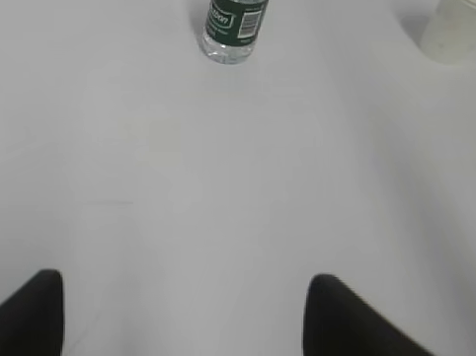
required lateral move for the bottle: Right
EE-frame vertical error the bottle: Up 4.6 cm
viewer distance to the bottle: 47.4 cm
